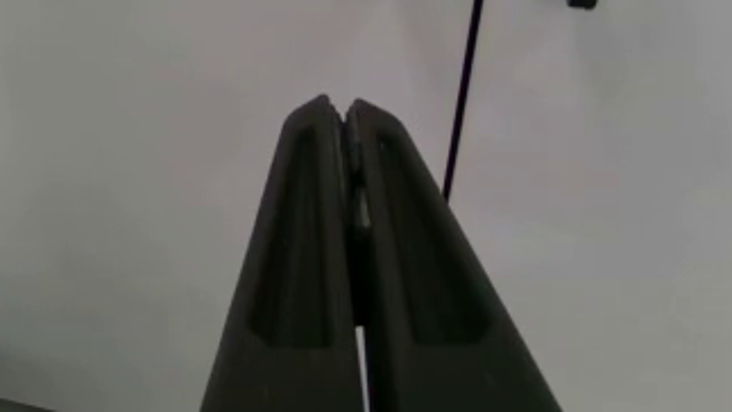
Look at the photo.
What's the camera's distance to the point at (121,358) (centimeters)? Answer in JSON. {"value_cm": 59.7}
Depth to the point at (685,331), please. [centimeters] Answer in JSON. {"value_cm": 47.5}
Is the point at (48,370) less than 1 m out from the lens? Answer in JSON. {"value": true}
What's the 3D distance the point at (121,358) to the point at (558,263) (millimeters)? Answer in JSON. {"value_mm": 356}
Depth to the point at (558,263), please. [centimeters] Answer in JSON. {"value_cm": 45.2}
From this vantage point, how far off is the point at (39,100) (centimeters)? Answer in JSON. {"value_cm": 42.4}
